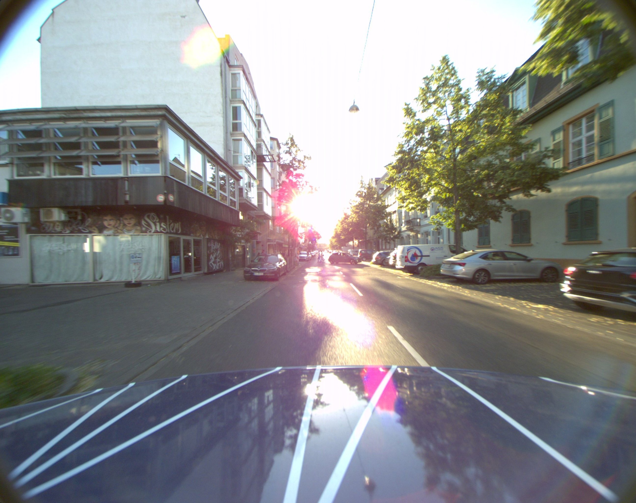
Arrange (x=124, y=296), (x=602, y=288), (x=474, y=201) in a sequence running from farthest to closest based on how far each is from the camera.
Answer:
(x=474, y=201)
(x=124, y=296)
(x=602, y=288)

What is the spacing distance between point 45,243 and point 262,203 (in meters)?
17.0

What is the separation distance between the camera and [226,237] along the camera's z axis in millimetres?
16323

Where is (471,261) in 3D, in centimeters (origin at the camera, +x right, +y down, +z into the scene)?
(649, 32, 953)

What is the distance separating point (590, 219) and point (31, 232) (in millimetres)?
24952

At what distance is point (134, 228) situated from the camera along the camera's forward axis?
1029 centimetres

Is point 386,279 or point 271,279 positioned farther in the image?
point 386,279

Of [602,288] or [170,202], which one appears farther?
[170,202]

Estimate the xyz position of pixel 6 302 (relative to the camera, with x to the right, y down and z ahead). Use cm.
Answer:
(-1015, 156, 724)

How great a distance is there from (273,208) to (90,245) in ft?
74.5

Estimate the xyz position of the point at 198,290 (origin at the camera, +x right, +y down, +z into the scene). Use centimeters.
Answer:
(-523, 158, 971)

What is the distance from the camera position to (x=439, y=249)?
14.0m

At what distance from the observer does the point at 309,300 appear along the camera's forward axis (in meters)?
7.73

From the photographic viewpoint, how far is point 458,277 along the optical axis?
9584 mm

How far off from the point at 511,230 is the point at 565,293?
11.8 m

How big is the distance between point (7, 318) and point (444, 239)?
87.8 ft

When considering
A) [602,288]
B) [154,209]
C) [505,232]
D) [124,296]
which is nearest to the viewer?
[602,288]

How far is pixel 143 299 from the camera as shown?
786cm

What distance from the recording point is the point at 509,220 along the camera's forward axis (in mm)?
14733

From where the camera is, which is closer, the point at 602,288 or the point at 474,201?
the point at 602,288

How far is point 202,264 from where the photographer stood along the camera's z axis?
13.8m

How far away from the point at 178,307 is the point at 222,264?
31.9 feet

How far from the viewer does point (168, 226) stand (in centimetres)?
1096
